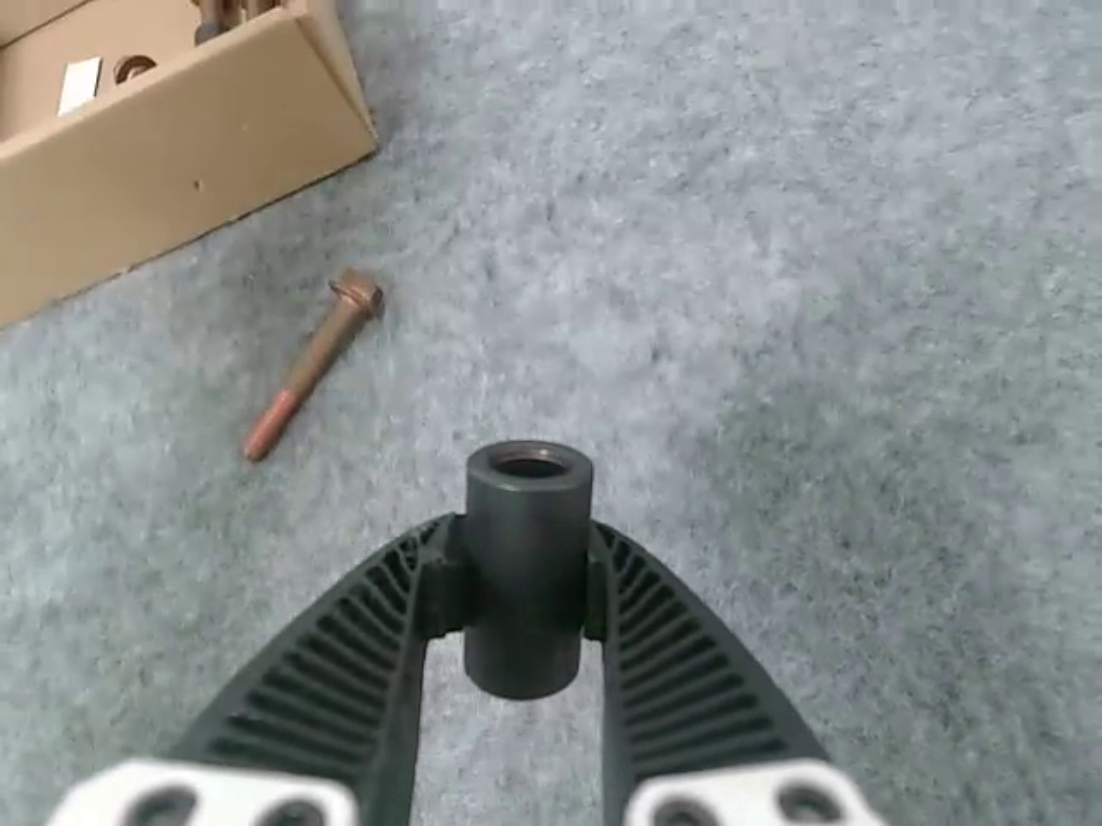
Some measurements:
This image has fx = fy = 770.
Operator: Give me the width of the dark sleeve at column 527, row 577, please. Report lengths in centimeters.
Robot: 1.7cm.
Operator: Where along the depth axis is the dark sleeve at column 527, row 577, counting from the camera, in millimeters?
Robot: 120mm.
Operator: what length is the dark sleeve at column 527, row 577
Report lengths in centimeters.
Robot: 4.3cm.
